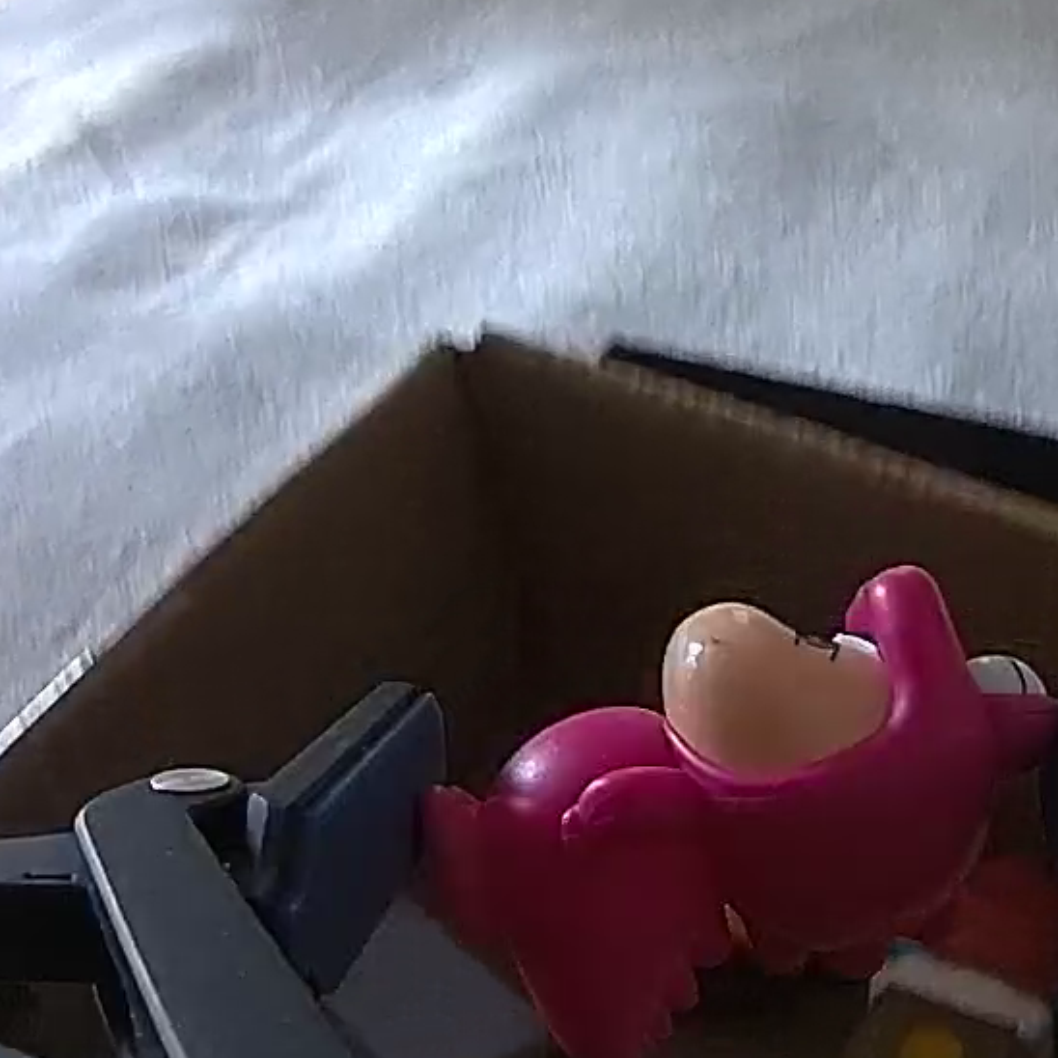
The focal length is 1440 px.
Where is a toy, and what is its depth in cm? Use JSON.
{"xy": [622, 860], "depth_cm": 11.3}
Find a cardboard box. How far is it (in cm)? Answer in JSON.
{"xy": [514, 528], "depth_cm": 24.9}
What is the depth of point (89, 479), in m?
0.361
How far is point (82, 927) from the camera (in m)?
0.082
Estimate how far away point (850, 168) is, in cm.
50.2
